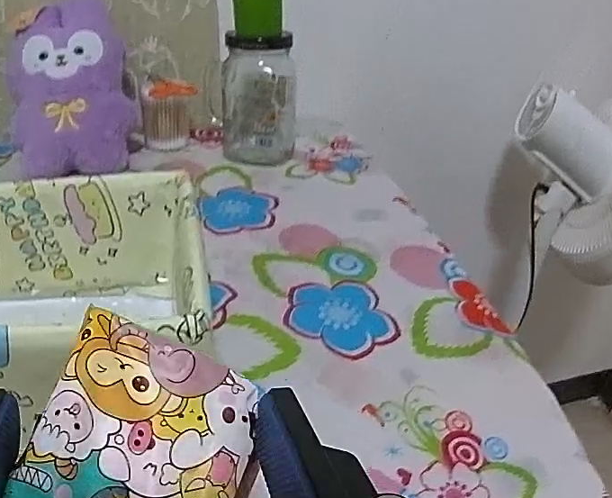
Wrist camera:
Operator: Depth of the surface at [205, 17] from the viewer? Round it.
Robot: 64 centimetres
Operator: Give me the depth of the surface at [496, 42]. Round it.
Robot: 76 centimetres
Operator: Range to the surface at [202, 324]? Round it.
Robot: 22 centimetres
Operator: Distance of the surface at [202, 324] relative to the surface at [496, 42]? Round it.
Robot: 72 centimetres
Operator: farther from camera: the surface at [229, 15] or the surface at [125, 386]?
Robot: the surface at [229, 15]
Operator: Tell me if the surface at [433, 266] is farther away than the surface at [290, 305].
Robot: yes
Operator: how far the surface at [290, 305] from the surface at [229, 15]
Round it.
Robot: 42 centimetres
